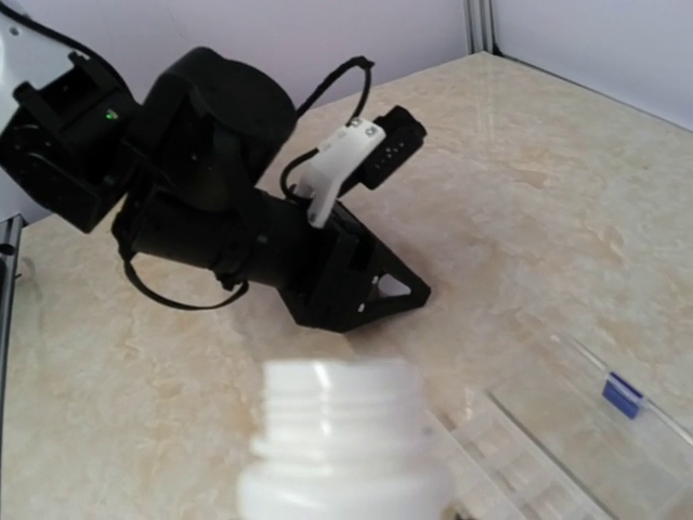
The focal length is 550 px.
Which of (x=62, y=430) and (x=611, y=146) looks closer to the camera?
(x=62, y=430)

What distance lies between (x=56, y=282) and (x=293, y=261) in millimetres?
330

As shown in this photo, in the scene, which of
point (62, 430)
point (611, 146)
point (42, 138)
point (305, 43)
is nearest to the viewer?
point (42, 138)

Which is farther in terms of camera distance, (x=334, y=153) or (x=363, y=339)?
(x=363, y=339)

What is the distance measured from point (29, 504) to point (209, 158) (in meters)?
0.267

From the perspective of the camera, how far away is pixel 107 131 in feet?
0.958

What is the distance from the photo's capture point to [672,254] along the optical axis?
1.278 ft

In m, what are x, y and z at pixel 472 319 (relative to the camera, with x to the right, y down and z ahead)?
(0.093, 0.042, 0.384)

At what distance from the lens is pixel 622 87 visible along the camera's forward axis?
2.075 ft

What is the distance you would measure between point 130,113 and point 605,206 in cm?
38.5

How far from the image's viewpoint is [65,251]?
0.578m

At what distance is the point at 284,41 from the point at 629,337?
0.593 m

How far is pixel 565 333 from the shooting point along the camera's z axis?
1.167 ft

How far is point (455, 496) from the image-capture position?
28.3cm

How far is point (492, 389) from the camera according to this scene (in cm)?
33.4

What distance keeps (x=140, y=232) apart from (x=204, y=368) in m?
0.141

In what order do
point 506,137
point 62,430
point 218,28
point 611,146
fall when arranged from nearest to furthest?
1. point 62,430
2. point 611,146
3. point 506,137
4. point 218,28

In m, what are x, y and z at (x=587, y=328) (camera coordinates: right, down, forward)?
(0.167, 0.046, 0.354)

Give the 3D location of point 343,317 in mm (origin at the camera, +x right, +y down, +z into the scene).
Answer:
(2, 37, 351)

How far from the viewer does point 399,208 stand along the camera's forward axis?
51.1 centimetres

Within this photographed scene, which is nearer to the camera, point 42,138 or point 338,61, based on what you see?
point 42,138

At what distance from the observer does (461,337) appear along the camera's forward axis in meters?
0.372

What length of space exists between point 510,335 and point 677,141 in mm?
324
